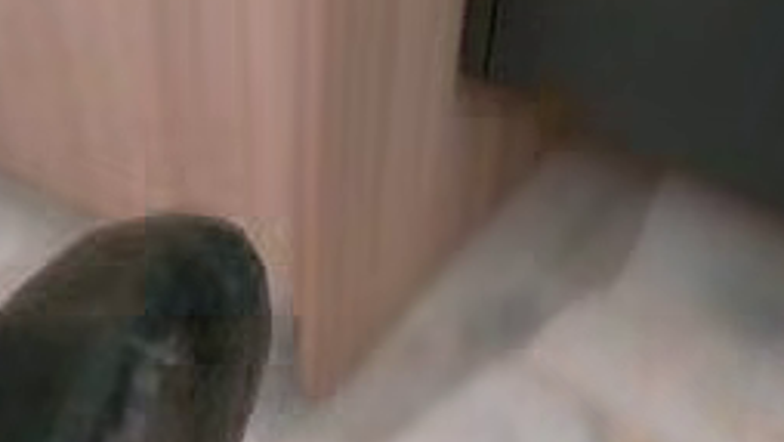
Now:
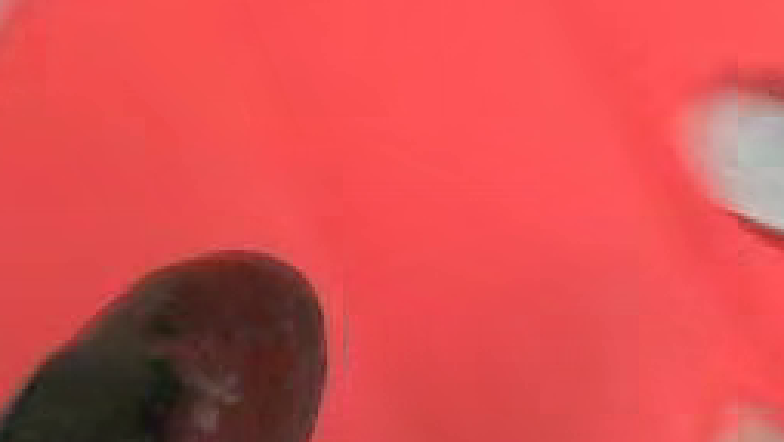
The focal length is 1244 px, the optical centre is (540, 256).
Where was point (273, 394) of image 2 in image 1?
on the gripper
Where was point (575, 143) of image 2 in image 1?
out of view
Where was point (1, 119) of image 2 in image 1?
out of view
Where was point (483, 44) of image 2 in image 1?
out of view
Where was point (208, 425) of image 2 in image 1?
on the gripper
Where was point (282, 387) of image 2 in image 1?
on the gripper
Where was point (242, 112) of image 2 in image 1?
out of view
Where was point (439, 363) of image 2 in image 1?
out of view
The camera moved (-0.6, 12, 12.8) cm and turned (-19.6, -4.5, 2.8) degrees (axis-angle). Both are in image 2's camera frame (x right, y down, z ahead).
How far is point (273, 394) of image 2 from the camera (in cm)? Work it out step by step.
In image 1: it moves with the camera, so can't triangulate
Depth by eye ≈ 8.6 cm
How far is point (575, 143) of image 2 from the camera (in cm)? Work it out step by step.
In image 1: out of view, so can't triangulate
Depth by eye ≈ 18.3 cm
